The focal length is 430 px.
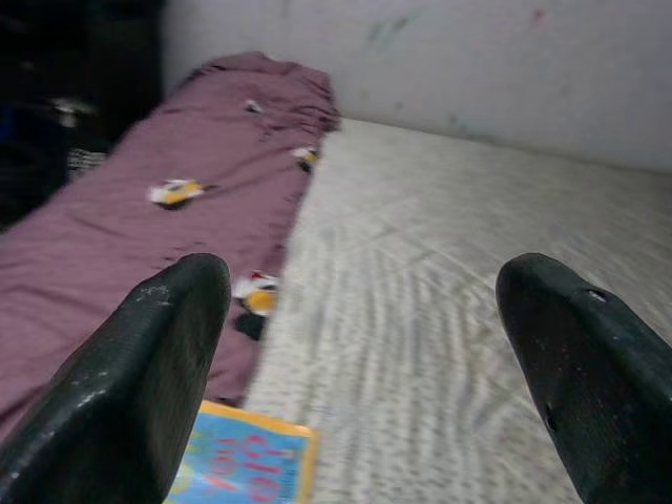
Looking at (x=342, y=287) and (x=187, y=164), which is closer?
(x=342, y=287)

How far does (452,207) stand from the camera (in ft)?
3.200

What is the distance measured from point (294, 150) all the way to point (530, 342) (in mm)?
980

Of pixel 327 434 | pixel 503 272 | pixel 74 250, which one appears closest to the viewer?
pixel 503 272

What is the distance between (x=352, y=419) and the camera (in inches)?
19.68

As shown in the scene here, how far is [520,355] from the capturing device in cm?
9.3

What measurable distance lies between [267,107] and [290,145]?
7.77 inches

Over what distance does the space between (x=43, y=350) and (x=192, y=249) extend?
0.249 metres

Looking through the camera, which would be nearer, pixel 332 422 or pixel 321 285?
pixel 332 422

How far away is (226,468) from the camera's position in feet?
1.341

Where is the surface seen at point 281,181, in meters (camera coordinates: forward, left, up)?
(0.904, 0.121, 0.151)

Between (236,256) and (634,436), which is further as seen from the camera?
(236,256)

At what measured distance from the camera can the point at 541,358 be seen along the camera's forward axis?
0.271 ft

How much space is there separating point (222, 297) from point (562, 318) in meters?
0.071

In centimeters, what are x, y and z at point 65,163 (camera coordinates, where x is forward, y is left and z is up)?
(112.8, 72.5, 23.8)

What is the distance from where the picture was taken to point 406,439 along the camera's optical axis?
0.488 m

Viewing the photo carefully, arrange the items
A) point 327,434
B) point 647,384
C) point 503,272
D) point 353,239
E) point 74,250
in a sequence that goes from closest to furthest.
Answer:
point 647,384 < point 503,272 < point 327,434 < point 74,250 < point 353,239

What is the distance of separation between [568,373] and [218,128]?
107.1 cm

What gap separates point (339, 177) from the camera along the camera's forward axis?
39.74 inches

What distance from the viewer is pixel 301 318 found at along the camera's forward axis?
62.0 cm

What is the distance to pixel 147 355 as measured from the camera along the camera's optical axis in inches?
2.44

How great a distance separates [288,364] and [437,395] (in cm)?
19.4

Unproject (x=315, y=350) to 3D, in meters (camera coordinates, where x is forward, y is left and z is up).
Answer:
(0.576, 0.032, -0.131)
